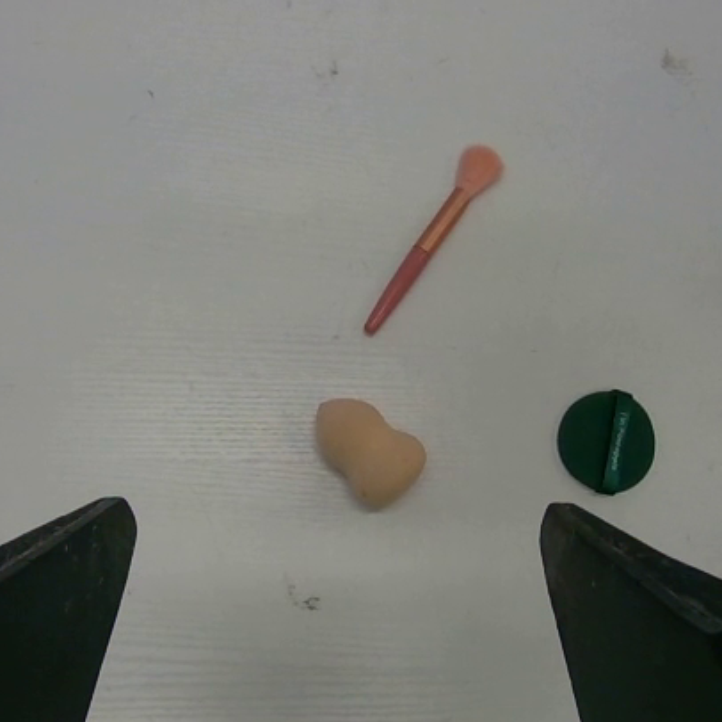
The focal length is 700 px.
Q: To shift the view from the dark-green disc at pixel (605, 440) toward the pink brush at pixel (479, 169), should the camera pan right or left?
A: left
Q: If the photo were rotated 180 degrees, which side of the pink brush at pixel (479, 169) would the dark-green disc at pixel (605, 440) be on, left or right?
A: left
